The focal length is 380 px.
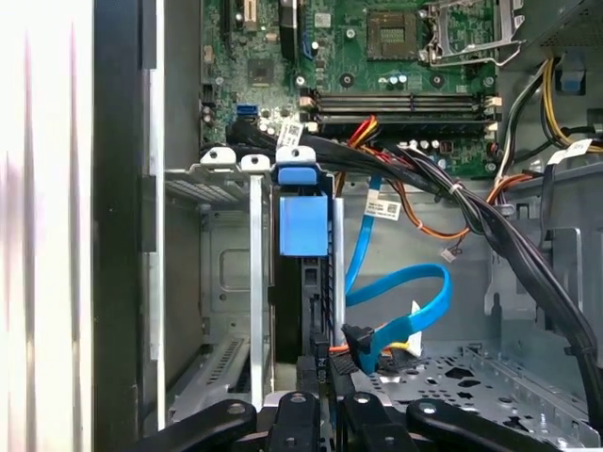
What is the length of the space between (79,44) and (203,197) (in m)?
0.193

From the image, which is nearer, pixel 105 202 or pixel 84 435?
pixel 105 202

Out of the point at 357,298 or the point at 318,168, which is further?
the point at 357,298

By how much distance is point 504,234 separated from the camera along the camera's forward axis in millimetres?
222

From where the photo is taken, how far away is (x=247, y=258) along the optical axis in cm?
31.9

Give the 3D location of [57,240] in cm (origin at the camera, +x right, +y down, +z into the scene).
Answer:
(-21.0, 0.9, 32.2)

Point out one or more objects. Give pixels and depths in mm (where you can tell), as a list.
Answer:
- disk (303, 226): 165 mm
- blue flat wire (405, 278)
- black plug (363, 341): 148 mm

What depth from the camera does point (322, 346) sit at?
0.538ft

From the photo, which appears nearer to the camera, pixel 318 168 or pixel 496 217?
pixel 318 168

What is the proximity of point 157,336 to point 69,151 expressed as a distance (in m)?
0.248

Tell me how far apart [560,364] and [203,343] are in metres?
0.259

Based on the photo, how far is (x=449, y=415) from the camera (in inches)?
4.09

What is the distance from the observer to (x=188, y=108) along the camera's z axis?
0.262m

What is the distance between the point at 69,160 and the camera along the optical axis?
32.3cm

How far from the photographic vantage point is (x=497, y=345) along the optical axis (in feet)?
1.043

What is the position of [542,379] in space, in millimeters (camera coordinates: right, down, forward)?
(169, 103, 256)

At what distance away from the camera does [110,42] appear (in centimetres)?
14.8

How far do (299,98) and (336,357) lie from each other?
222 mm
